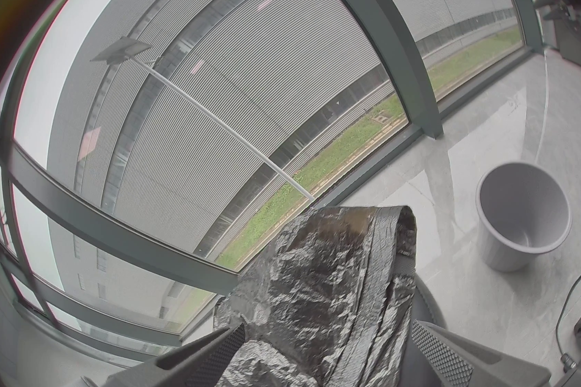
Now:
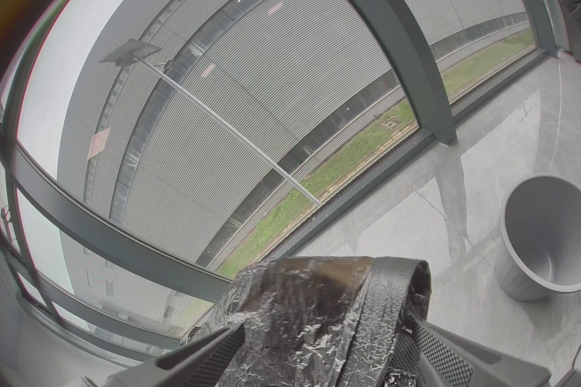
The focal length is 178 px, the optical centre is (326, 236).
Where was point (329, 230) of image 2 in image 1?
hidden
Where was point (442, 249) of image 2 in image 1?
[431, 231]
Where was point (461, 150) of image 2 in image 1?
[447, 143]
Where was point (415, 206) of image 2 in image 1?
[405, 193]
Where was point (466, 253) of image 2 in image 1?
[451, 232]
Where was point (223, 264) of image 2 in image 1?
[219, 256]
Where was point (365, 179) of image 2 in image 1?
[359, 170]
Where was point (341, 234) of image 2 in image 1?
hidden
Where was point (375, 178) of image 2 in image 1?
[368, 169]
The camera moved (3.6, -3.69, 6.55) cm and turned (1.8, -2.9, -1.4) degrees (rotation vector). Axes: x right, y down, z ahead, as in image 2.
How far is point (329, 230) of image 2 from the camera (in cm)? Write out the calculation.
Match in image 1: hidden, so can't triangulate
Depth: about 87.0 cm
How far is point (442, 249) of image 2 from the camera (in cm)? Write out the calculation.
Match in image 1: (431, 231)
Lens distortion: too large to triangulate
Depth: about 50.2 cm
